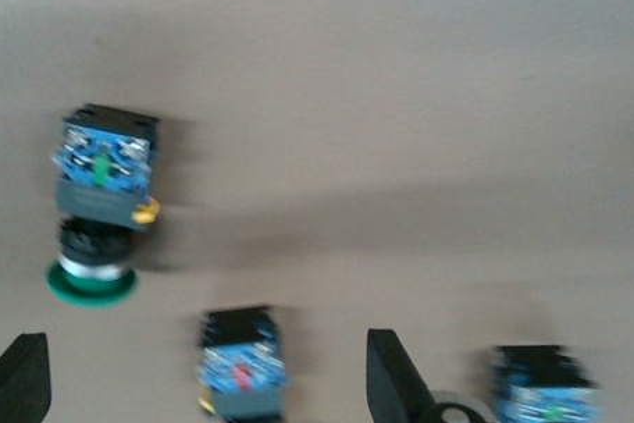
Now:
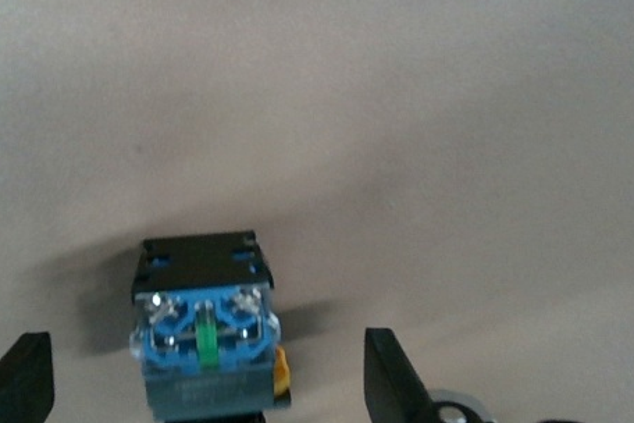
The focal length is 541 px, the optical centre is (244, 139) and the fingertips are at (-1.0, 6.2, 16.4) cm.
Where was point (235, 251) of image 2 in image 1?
[138, 122]
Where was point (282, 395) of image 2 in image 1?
[143, 224]
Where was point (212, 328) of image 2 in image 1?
[106, 160]
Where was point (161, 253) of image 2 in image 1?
[91, 111]
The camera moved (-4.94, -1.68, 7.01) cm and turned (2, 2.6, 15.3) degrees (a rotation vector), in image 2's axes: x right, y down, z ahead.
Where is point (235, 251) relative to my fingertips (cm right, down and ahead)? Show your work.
In image 1: (138, 122)
Lens distortion: small
Corrected for the turn = (138, 122) rotated by (-2, -2.6, -15.3) degrees = (114, 173)
Parallax in x = 114 − 235 = -121 px
Pixels from centre = 114 − 244 = -130 px
Depth = (focal length × move right − pixels from centre × move ahead) / parallax = (541 × (-4.94) − (-130) × 7.01) / (-121) = (-2672.54 − (-911.3)) / (-121) = -1761.24 / (-121) = 14.6 cm
Right of the camera = (x − centre x) × depth / focal length = (235 − 244) × 14.6 / 541 = -0.2 cm
Down from the camera = (y − centre y) × depth / focal length = (251 − 139) × 14.6 / 541 = 3.0 cm
Offset = (right, down, depth) − fingertips = (-0.2, 3.0, 14.6) − (-1.0, 6.2, 16.4) = (0.8, -3.2, -1.8) cm
Would the fingertips close on that exact spot? no
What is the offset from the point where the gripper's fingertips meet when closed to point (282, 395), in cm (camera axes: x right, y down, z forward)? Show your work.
In image 1: (143, 224)
Lens distortion: small
Corrected for the turn = (143, 224) rotated by (-2, -2.6, -15.3) degrees = (146, 271)
Parallax in x = 146 − 282 = -136 px
Pixels from centre = 146 − 244 = -98 px
Depth = (focal length × move right − pixels from centre × move ahead) / parallax = (541 × (-4.94) − (-98) × 7.01) / (-136) = (-2672.54 − (-686.98)) / (-136) = -1985.56 / (-136) = 14.6 cm
Right of the camera = (x − centre x) × depth / focal length = (282 − 244) × 14.6 / 541 = 1.0 cm
Down from the camera = (y − centre y) × depth / focal length = (395 − 139) × 14.6 / 541 = 6.9 cm
Offset = (right, down, depth) − fingertips = (1.0, 6.9, 14.6) − (-1.0, 6.2, 16.4) = (2.0, 0.7, -1.8) cm
Would the fingertips close on that exact spot? maybe
